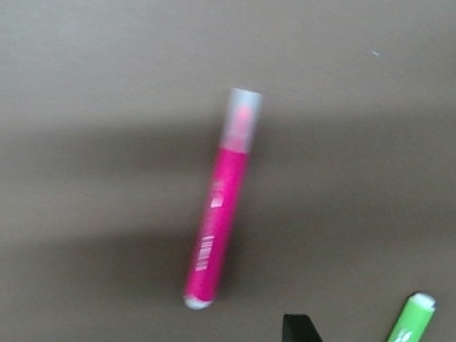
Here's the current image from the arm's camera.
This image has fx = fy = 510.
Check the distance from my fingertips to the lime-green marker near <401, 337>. 23.5 cm.
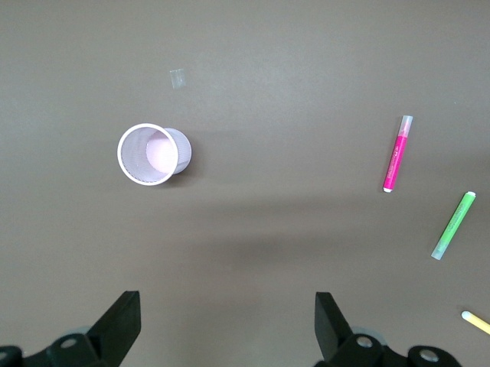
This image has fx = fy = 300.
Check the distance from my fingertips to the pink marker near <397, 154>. 43.8 cm.
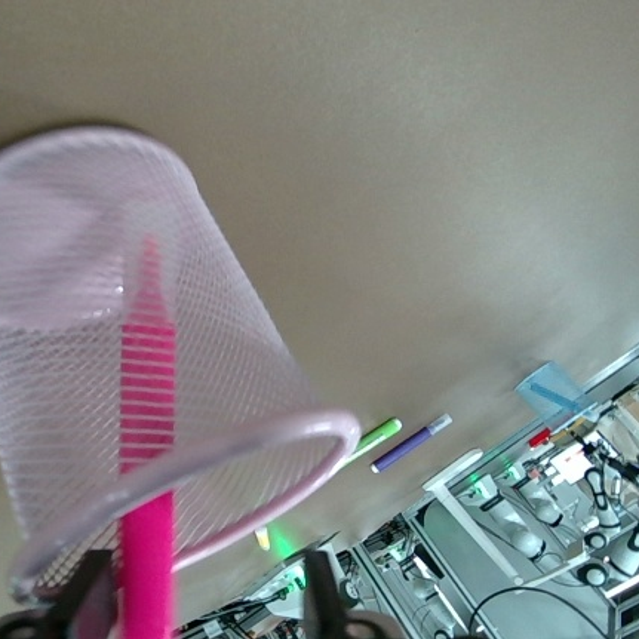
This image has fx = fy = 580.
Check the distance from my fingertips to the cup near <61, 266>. 9.6 cm.
